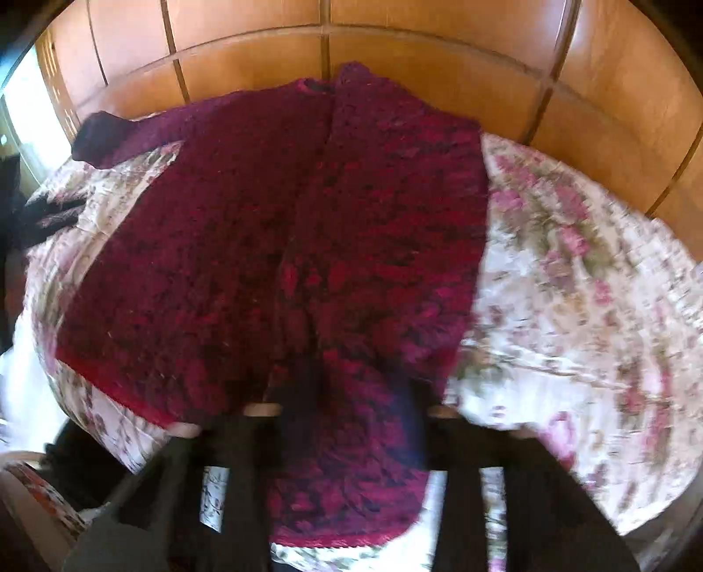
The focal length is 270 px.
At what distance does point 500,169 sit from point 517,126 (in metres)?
0.182

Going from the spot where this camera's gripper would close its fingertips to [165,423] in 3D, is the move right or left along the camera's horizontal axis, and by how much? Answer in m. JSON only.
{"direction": "left", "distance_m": 0.132}

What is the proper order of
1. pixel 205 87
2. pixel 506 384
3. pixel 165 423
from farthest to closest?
pixel 205 87
pixel 506 384
pixel 165 423

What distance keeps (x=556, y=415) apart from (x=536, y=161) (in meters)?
0.375

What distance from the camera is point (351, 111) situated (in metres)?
0.262

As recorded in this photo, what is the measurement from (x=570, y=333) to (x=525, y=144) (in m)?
0.389

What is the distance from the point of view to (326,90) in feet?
1.006

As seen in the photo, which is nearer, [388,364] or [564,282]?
[388,364]

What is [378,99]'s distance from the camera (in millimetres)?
262

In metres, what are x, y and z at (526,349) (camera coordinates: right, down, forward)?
(0.141, 0.044, 0.181)

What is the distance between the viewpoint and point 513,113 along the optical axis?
33.2cm

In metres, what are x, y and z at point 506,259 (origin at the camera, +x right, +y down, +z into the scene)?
(0.150, -0.033, 0.227)

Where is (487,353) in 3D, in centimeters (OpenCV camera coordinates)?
(10.1, 4.4, 17.8)

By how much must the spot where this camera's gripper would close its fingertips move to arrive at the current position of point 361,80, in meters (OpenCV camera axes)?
(0.014, -0.332, 0.157)

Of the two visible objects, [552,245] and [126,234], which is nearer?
[126,234]

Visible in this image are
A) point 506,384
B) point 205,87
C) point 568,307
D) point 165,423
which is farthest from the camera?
point 205,87

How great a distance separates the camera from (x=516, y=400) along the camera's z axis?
0.161 m

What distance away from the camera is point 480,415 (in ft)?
0.513

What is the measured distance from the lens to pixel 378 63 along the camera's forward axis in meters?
0.337

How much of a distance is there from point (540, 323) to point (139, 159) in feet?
2.047

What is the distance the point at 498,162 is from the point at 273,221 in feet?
1.000

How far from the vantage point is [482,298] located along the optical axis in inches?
7.94

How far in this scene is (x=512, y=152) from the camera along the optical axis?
0.318m

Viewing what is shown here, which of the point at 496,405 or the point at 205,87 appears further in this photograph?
the point at 205,87

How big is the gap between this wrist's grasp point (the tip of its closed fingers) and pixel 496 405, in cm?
11.5

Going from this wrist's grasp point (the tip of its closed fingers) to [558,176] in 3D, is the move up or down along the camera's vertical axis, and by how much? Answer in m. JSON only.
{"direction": "up", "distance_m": 0.223}

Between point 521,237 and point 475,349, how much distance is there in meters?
0.150
